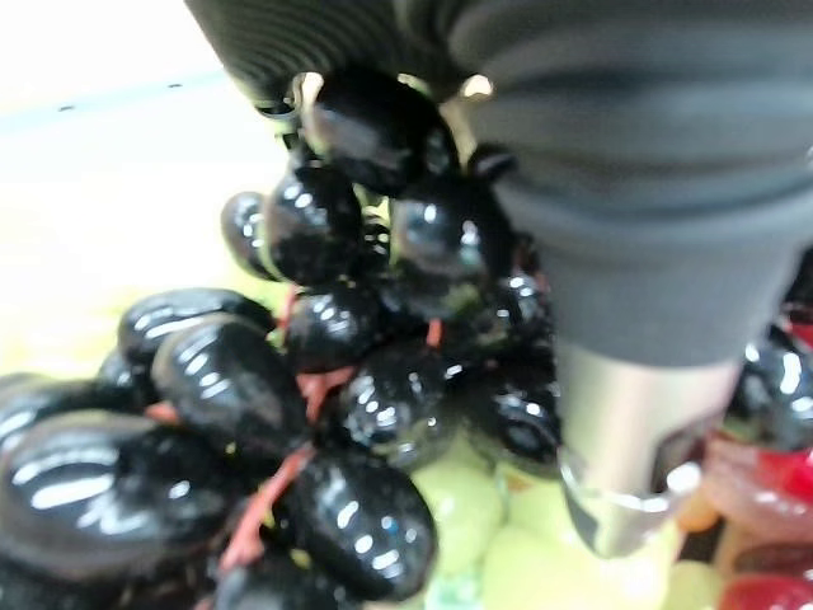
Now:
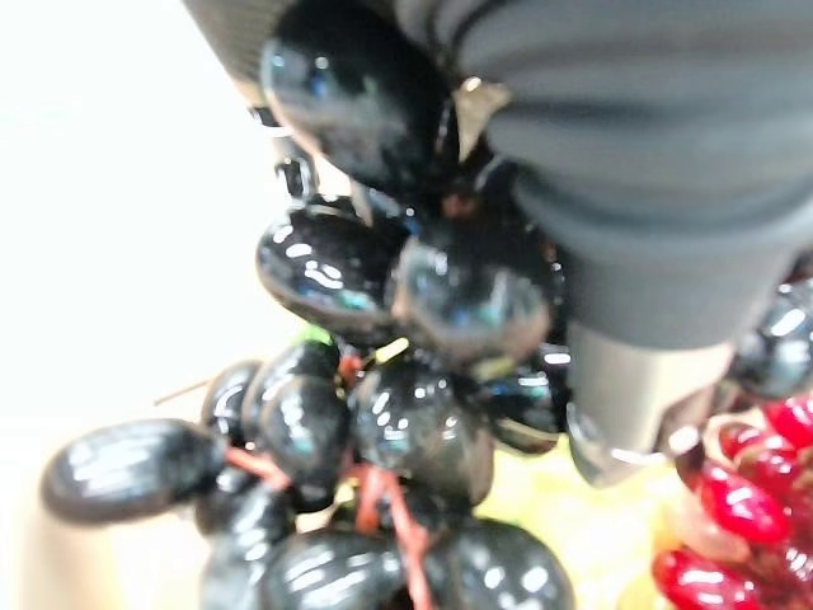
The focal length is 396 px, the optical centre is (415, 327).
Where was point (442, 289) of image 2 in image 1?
moved
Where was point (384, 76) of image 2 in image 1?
moved
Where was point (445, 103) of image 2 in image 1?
on the gripper
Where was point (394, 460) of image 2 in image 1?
moved
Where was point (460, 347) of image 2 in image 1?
moved
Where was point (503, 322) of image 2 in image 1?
moved
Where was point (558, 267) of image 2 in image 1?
moved
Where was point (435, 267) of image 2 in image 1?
moved
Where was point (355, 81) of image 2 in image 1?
moved
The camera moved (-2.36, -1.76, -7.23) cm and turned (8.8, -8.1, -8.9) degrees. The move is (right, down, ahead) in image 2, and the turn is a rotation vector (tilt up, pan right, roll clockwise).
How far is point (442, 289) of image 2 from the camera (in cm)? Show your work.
In image 1: it moved, so can't triangulate
Depth by eye: about 6.5 cm
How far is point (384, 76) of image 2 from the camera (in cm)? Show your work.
In image 1: it moved, so can't triangulate
Depth by eye: about 6.1 cm
